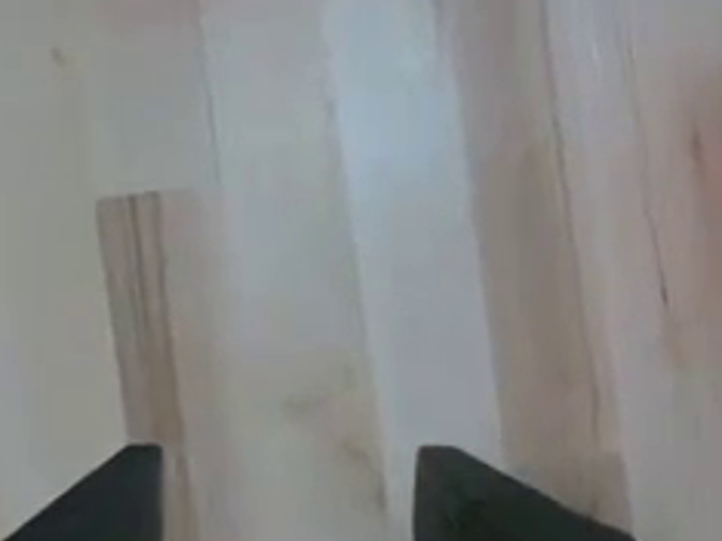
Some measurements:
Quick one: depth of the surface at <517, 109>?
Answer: Relative to the camera, the surface at <517, 109> sits at a depth of 0.370 m.
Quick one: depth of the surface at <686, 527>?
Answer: Relative to the camera, the surface at <686, 527> sits at a depth of 0.382 m.
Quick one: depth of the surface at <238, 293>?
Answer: Relative to the camera, the surface at <238, 293> sits at a depth of 0.344 m.
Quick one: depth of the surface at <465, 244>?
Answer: Relative to the camera, the surface at <465, 244> sits at a depth of 0.364 m.
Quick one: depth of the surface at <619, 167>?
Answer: Relative to the camera, the surface at <619, 167> sits at a depth of 0.379 m.
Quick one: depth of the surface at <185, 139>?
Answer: Relative to the camera, the surface at <185, 139> sits at a depth of 0.341 m.
